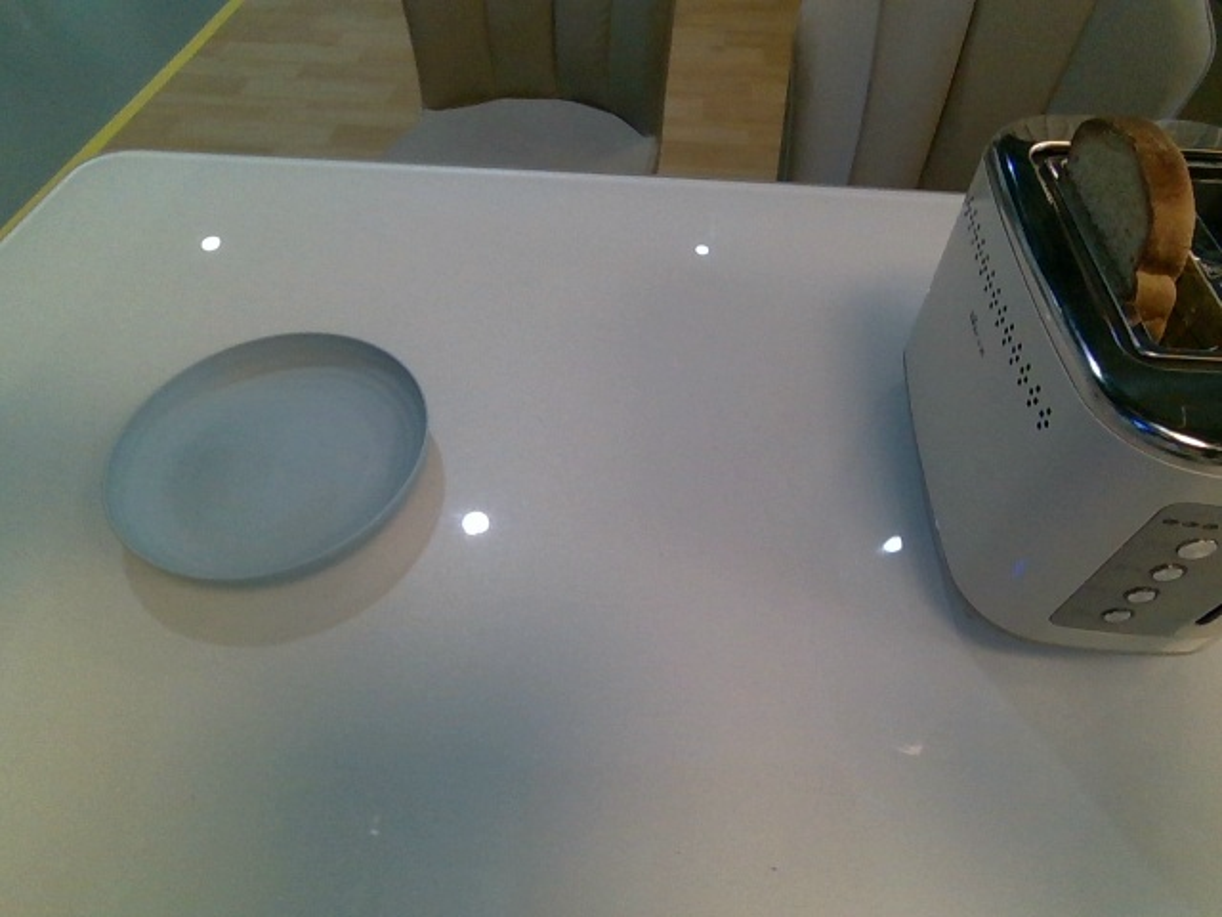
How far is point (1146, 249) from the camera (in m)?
0.32
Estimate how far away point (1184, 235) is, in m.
0.32
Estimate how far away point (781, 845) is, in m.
0.37
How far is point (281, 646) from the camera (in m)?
0.43
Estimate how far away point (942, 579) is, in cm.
43.1
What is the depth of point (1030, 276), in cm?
34.9
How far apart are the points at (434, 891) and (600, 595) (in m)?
0.18
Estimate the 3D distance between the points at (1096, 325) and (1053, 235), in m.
0.07
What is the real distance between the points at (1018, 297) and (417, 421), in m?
0.37
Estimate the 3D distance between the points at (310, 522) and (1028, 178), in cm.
45.1
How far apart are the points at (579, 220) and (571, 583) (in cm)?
37.8
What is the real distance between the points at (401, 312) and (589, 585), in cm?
34.1
